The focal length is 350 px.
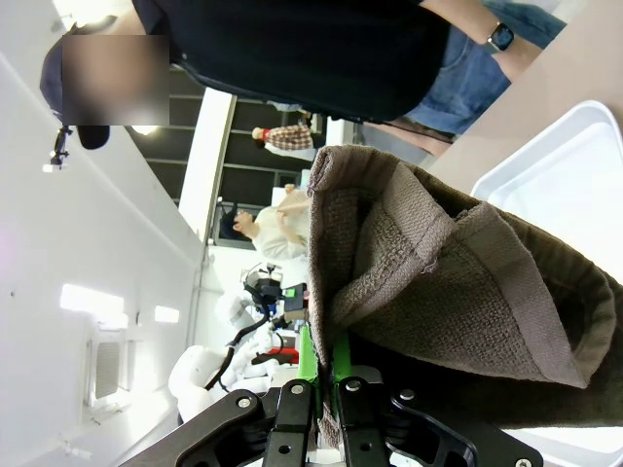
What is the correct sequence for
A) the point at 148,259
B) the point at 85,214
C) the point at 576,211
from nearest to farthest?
1. the point at 576,211
2. the point at 85,214
3. the point at 148,259

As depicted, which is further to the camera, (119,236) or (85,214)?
(119,236)

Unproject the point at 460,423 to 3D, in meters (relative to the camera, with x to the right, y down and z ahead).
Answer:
(0.039, 0.047, 0.078)

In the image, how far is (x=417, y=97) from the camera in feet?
2.135

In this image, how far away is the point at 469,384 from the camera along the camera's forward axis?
13.9 cm

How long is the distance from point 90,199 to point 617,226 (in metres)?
2.828

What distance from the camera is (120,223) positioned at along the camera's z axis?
280.4 centimetres

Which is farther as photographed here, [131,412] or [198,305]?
[198,305]

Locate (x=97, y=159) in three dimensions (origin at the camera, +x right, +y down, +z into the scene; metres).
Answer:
(-1.627, -0.614, 2.343)

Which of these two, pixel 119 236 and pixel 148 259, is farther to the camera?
pixel 148 259

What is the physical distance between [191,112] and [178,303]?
3.054m

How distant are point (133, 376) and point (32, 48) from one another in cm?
296.5

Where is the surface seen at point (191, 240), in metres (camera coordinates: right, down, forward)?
(-1.720, 0.020, 4.943)

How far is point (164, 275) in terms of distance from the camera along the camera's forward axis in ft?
12.926

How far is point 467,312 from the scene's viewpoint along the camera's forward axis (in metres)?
0.120

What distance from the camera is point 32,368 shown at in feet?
5.143

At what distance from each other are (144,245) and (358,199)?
3.648 m

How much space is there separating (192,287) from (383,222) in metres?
5.292

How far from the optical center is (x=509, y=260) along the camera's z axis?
0.366ft

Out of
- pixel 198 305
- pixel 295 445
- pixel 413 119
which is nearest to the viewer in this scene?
pixel 295 445

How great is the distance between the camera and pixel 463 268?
116 millimetres

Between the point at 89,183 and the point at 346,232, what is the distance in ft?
8.956

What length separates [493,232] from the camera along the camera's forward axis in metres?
0.109
